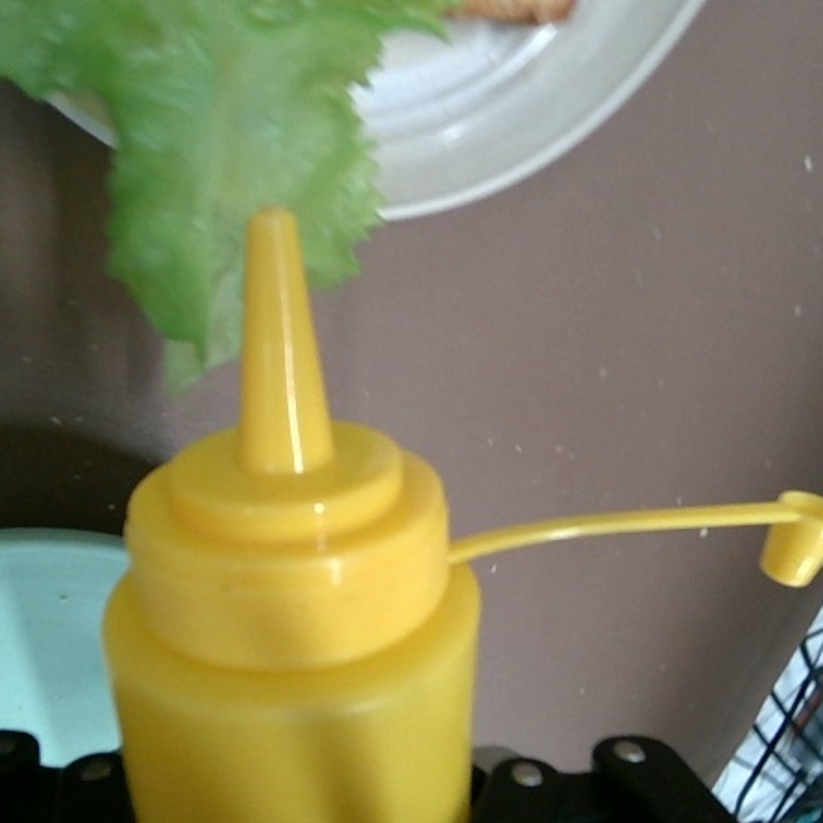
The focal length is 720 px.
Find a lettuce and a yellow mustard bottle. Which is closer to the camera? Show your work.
Lettuce: pixel (224, 93), depth ~ 13.6 cm
Yellow mustard bottle: pixel (291, 620), depth ~ 7.5 cm
Compare the depths: 7.5 < 13.6
Answer: yellow mustard bottle
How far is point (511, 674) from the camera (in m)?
0.369
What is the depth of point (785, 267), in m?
0.288
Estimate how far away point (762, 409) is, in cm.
33.3
